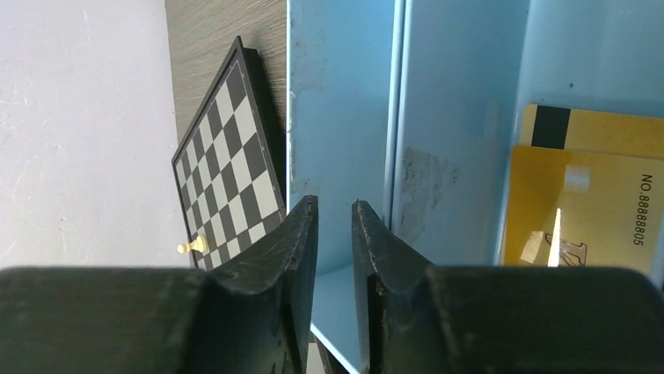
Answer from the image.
(1) From the middle of the image, which direction, right or left, should a sideways sweep go so that it reaches the border having never met the card at pixel (587, 198)?
A: right B: left
Solution: B
(2) When the card at pixel (587, 198) is dragged toward the photo's centre, which side of it trails, right or left?
A: left B: right
Solution: B
